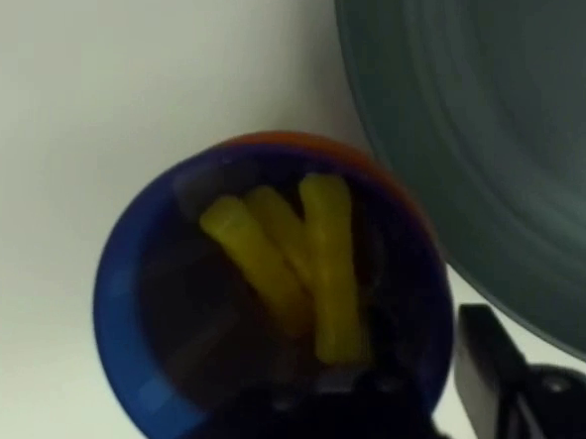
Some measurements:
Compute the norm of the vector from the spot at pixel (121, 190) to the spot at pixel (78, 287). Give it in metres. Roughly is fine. 0.04
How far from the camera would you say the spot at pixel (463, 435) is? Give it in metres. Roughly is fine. 0.26
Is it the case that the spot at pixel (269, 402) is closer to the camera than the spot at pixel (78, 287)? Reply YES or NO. YES
